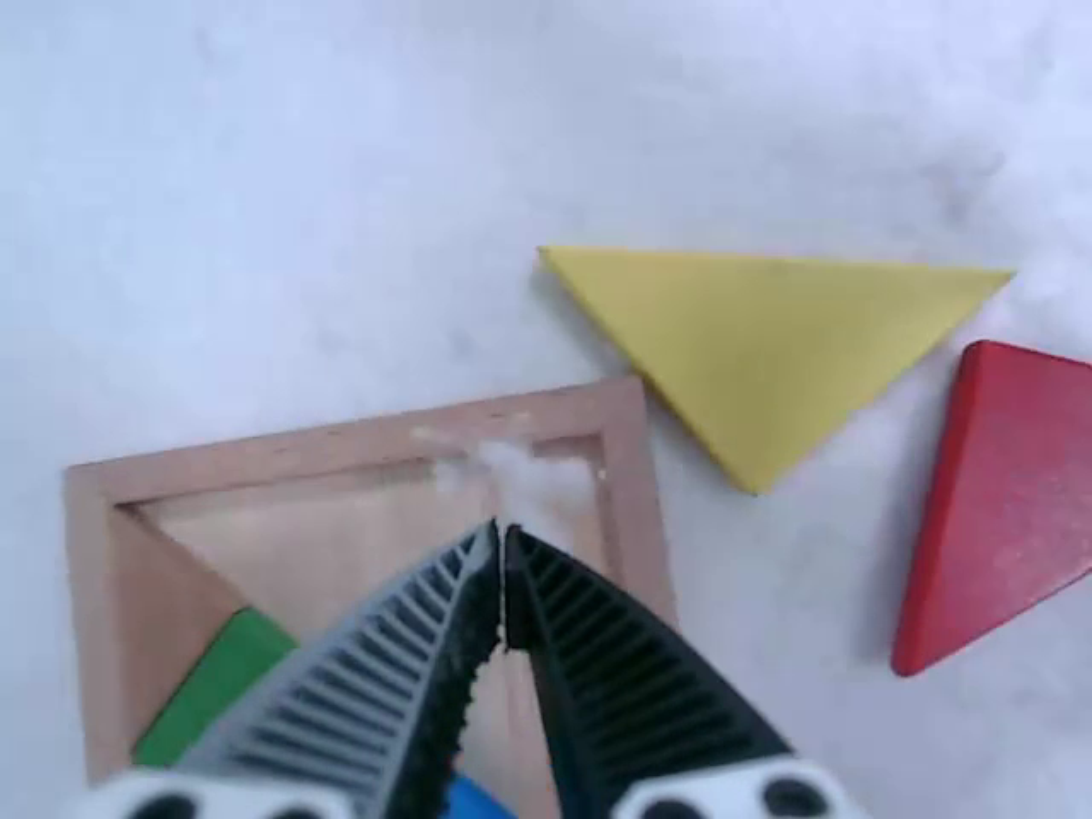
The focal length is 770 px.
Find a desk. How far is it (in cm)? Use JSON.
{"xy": [255, 169], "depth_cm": 17.3}
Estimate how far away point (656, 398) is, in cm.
16.2
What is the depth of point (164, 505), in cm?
16.6
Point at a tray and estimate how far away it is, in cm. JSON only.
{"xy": [342, 447], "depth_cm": 16.5}
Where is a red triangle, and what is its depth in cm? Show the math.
Position in the image: (1005, 504)
Edge pixels: (985, 633), (1047, 353)
Span in the image = √((1047 - 985)² + (633 - 353)²) = 287 px
Physical span ≈ 5.6 cm
Distance = focal length × physical span / span in the image = 770 × 5.6 / 287 = 15.0 cm
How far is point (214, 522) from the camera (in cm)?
16.5
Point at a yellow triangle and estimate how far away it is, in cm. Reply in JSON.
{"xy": [775, 350], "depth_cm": 15.6}
